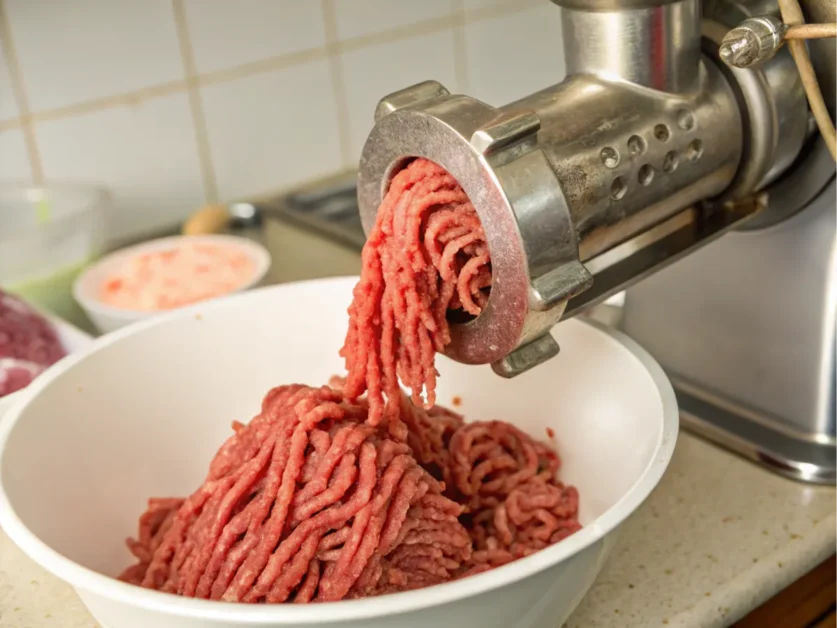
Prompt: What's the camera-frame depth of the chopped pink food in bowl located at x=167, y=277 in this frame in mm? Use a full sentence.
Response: From the lens, the chopped pink food in bowl located at x=167, y=277 is about 952 mm away.

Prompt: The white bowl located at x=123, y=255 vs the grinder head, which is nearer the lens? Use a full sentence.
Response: Between the white bowl located at x=123, y=255 and the grinder head, the lens is nearest to the grinder head.

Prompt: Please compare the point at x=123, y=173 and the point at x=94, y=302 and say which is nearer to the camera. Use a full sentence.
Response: Out of the point at x=123, y=173 and the point at x=94, y=302, closest to the camera is the point at x=94, y=302.

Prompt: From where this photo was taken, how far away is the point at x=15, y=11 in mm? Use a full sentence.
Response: Seen from the camera, the point at x=15, y=11 lies at a depth of 977 mm.

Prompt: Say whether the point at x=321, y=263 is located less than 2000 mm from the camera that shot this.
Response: Yep.

